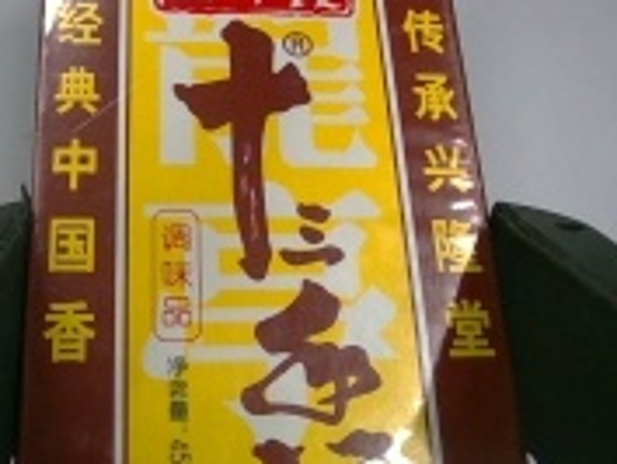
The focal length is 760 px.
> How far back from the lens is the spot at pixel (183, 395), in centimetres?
7.7 centimetres
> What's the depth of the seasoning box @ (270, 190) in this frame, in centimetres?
8.8 centimetres
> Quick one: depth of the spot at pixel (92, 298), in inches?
3.1 inches
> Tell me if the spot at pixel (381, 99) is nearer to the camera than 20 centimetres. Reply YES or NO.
YES
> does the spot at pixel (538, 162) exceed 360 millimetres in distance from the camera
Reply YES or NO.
NO
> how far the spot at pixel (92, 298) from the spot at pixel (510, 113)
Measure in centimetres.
13.7 centimetres
